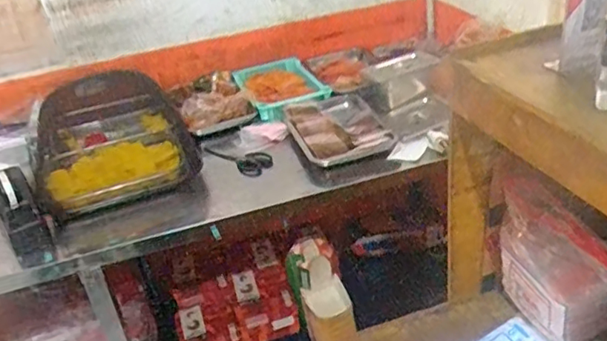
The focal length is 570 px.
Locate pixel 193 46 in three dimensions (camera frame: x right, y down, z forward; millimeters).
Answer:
(-301, -340, 1551)

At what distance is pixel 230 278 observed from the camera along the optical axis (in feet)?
5.469

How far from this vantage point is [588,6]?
556mm

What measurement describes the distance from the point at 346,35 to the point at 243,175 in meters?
0.636

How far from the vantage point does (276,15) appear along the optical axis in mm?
1547

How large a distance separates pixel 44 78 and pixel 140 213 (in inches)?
17.34

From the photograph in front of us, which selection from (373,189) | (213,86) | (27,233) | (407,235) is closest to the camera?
(27,233)

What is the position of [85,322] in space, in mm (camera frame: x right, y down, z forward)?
(-527, 367, 1371)

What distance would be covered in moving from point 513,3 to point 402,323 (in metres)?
0.775

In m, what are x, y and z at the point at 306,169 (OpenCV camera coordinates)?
(0.006, -0.002, 1.209)

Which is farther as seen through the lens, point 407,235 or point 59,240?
point 407,235

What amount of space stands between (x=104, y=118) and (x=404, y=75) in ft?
2.359

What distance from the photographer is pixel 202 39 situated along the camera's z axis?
154.2 centimetres

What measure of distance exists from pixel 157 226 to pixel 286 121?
365mm

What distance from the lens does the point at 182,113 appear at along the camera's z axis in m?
1.350

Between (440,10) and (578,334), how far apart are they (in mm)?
999

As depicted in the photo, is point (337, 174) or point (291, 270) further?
point (291, 270)

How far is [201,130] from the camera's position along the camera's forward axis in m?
1.379

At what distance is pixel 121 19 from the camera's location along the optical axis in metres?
1.437

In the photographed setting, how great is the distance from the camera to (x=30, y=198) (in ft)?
3.743

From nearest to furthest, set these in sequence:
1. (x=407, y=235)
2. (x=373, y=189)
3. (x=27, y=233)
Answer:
1. (x=27, y=233)
2. (x=373, y=189)
3. (x=407, y=235)

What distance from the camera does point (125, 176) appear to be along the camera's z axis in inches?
43.58

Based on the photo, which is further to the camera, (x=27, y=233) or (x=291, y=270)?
(x=291, y=270)
